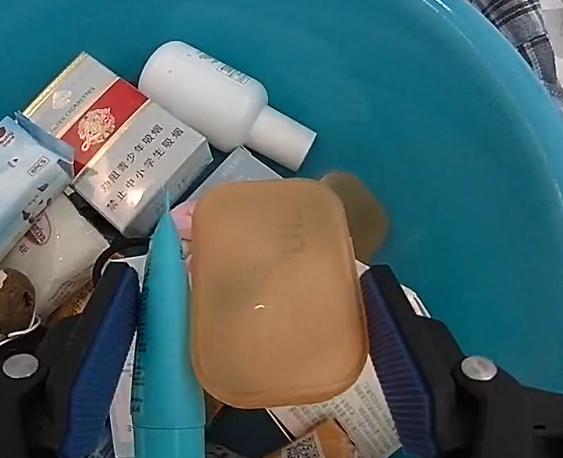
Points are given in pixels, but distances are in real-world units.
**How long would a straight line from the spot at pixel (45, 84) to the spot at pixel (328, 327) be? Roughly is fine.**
~21 centimetres

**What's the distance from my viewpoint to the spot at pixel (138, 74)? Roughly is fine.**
Roughly 24 centimetres from the viewpoint.

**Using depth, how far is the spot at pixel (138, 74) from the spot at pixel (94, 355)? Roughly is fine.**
Best guess: 19 centimetres.

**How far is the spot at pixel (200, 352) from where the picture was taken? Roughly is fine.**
It's roughly 10 centimetres from the lens.

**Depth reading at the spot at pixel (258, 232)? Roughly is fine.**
It's 11 centimetres away.

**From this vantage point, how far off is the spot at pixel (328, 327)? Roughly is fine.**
11 centimetres or so.

